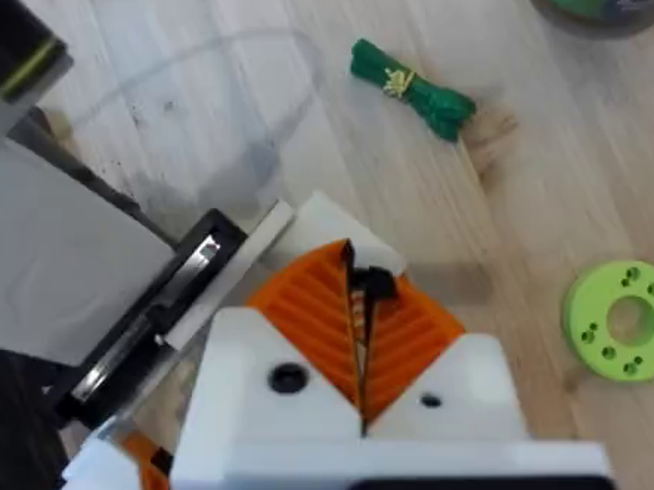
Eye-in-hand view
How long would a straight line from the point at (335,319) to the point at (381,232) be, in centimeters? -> They're about 24.4 centimeters apart.
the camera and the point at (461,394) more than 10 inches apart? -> No
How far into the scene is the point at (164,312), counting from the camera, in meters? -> I'd say 0.209 meters.
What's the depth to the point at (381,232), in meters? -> Close to 0.405 meters.
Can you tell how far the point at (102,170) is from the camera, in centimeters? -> Estimated at 41.2 centimeters.
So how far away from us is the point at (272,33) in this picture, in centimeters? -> I'd say 41.4 centimeters.
